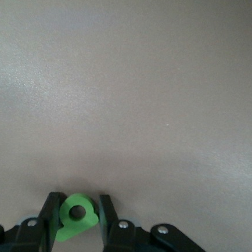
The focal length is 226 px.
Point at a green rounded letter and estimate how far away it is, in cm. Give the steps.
Location: (72, 226)
Endpoints: (64, 200), (80, 232)
Apparent span = √((80 - 64)² + (232 - 200)²) = 36 px
Physical span ≈ 2.4 cm
Depth = focal length × physical span / apparent span = 226 × 2.4 / 36 = 15.1 cm
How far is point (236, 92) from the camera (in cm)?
15.7
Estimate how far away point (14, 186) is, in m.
0.160
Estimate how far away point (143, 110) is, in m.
0.159
